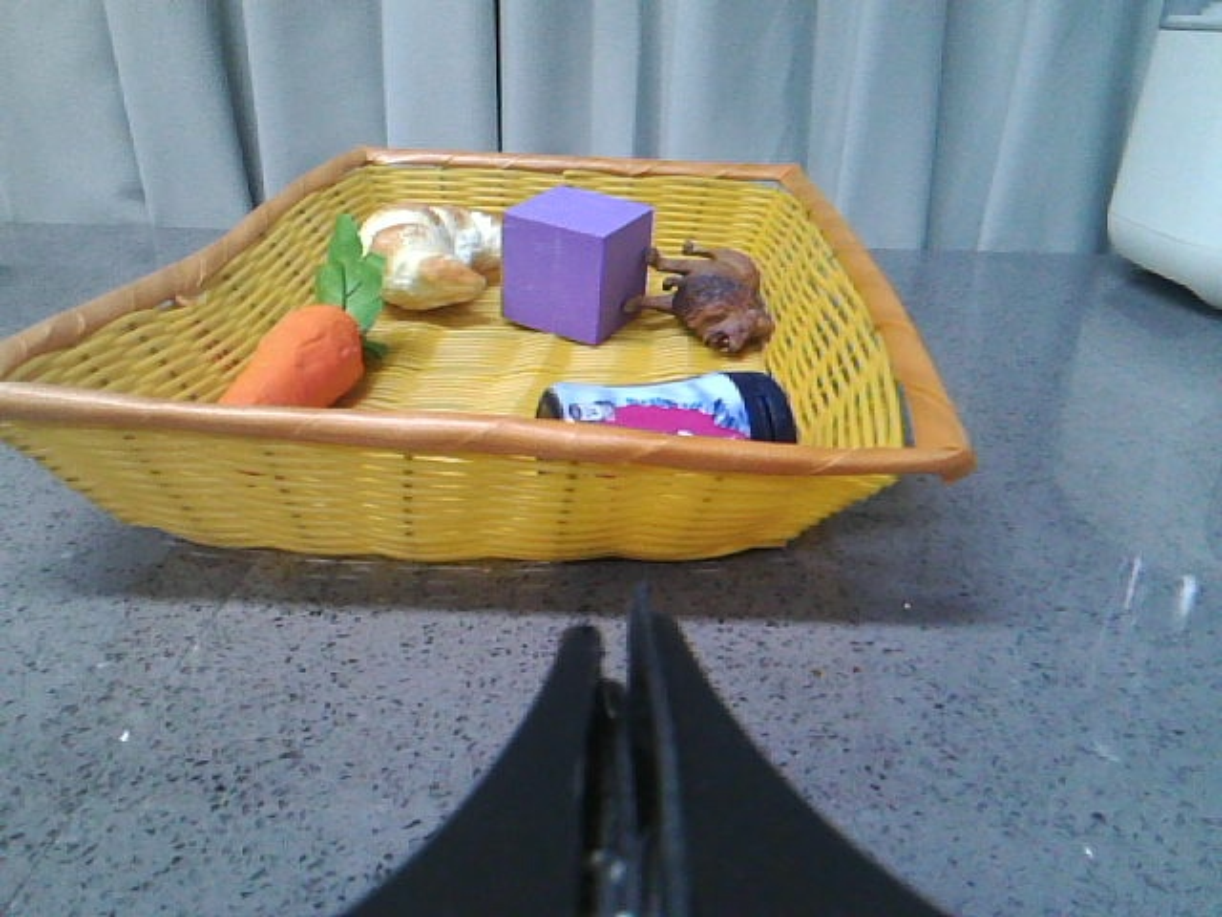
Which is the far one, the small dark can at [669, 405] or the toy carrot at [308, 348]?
The toy carrot is the more distant one.
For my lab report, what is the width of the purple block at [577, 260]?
80 millimeters
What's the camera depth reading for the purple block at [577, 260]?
It's roughly 467 millimeters from the lens.
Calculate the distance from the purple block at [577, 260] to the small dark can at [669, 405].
Looks like 189 millimeters.
